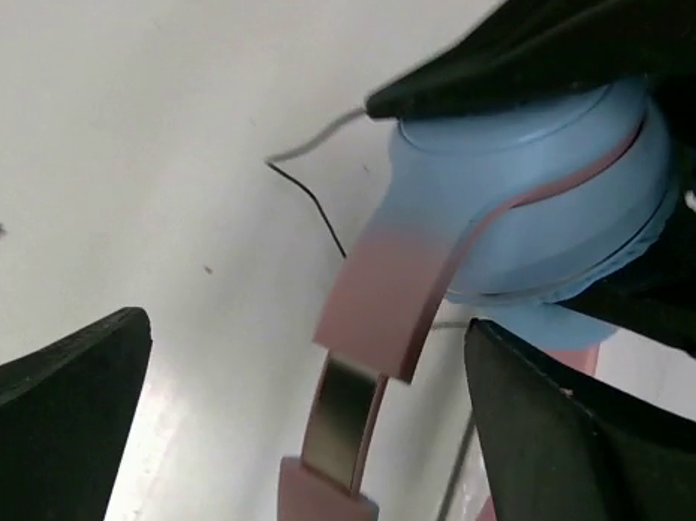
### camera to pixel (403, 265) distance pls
13.4 cm

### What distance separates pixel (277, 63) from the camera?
47.1 cm

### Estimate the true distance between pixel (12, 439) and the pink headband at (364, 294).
7.7 cm

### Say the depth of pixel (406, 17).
50.5 cm

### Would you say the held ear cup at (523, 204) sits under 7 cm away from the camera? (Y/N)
N

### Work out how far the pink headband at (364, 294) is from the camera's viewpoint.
13.7 cm

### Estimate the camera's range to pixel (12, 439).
8.7 cm

